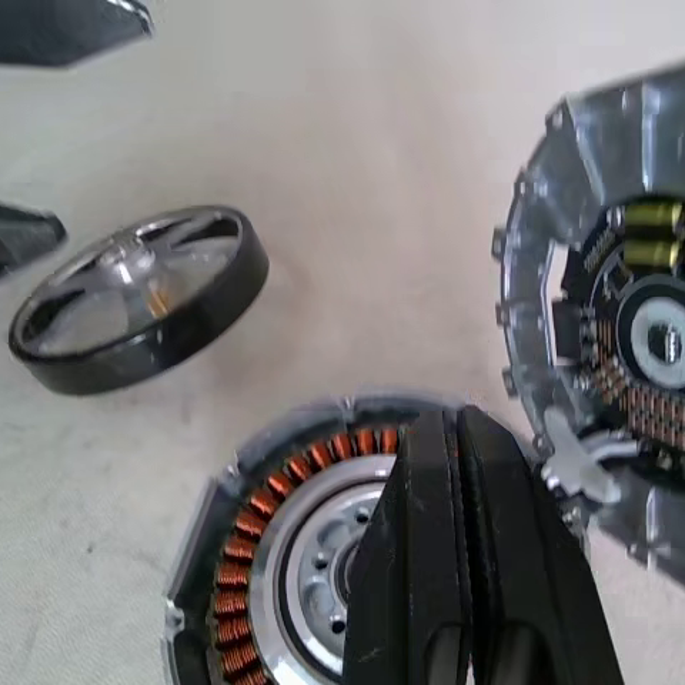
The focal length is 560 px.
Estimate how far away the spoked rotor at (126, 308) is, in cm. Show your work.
Real span ≈ 7.7 cm
Endpoints: (23, 363), (259, 238)
Span in the image = √((259 - 23)² + (363 - 238)²) = 267 px
Depth = focal length × real span / span in the image = 560 × 7.7 / 267 = 16.1 cm
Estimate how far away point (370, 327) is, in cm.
20.1
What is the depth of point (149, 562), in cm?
14.9
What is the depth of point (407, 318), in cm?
20.3
